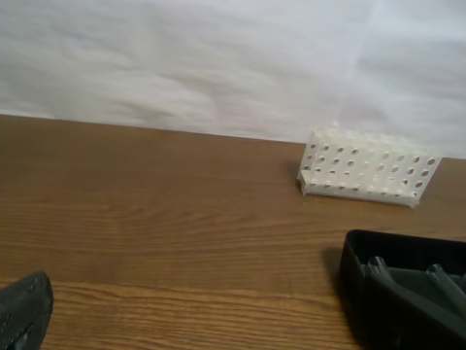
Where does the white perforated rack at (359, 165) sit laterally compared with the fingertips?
To line the gripper up with the white perforated rack at (359, 165), it needs to move 0.222 metres to the right.
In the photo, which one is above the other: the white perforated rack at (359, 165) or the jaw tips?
In the photo, the white perforated rack at (359, 165) is above the jaw tips.
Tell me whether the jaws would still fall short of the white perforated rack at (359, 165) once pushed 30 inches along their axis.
no
